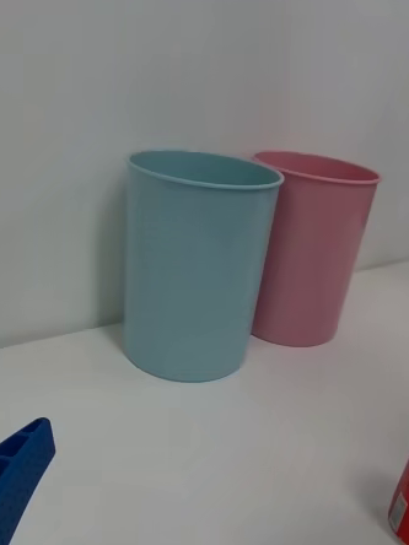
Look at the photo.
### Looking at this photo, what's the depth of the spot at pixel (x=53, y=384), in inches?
19.2

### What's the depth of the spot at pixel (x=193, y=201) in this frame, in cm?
43.7

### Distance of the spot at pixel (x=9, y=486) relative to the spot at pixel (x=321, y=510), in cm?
32.6

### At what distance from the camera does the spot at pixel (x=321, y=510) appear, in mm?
372

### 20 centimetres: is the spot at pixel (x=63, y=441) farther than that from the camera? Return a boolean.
true

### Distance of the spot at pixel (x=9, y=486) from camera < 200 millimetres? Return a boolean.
true

